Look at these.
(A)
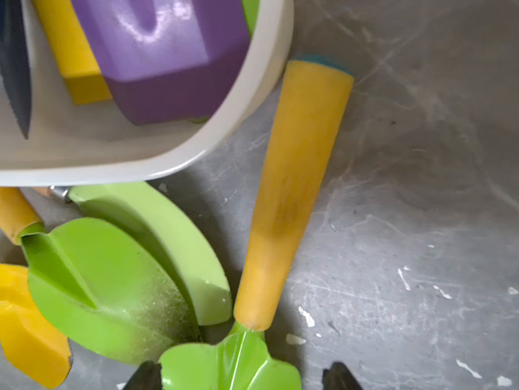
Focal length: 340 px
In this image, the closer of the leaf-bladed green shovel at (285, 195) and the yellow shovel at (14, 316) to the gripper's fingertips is the leaf-bladed green shovel.
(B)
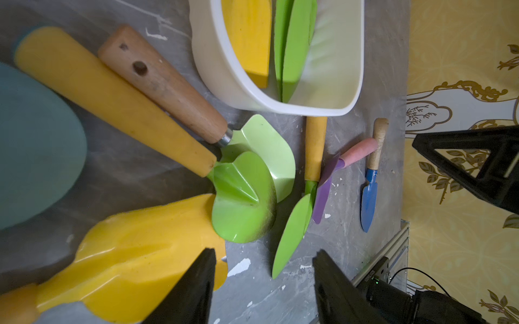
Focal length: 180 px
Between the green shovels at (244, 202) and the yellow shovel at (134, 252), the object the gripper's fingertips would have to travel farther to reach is the yellow shovel.
